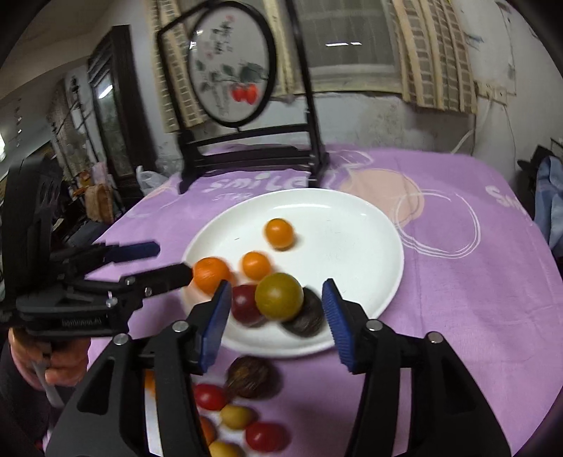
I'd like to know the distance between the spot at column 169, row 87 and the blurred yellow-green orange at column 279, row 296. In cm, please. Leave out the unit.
53.8
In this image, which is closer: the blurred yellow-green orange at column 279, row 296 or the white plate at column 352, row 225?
blurred yellow-green orange
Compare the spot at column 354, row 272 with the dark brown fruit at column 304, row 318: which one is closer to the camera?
dark brown fruit at column 304, row 318
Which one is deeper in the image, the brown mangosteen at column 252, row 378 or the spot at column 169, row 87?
spot at column 169, row 87
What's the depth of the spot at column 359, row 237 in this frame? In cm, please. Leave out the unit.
25.2
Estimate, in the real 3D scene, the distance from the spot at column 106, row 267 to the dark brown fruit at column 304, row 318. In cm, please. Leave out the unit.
37.0
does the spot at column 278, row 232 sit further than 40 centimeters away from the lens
no
